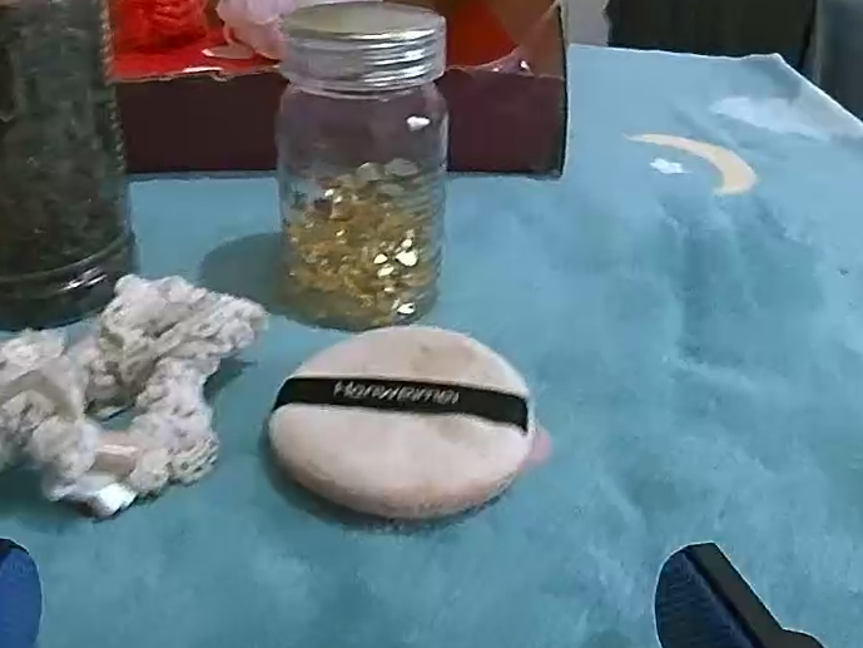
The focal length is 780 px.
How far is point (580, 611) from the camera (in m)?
0.13
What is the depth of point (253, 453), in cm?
16.3
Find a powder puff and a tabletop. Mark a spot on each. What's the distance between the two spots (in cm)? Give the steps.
Powder puff: at (400, 423), depth ~ 15.3 cm
Tabletop: at (787, 335), depth ~ 19.4 cm
Offset in the image plane ~ 11.6 cm
Depth offset = 19.4 - 15.3 = 4.1 cm
Total distance = sqrt(offset in the image plane**2 + depth offset**2) = sqrt(11.6**2 + 4.1**2) = 12.3 cm
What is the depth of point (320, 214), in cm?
18.7
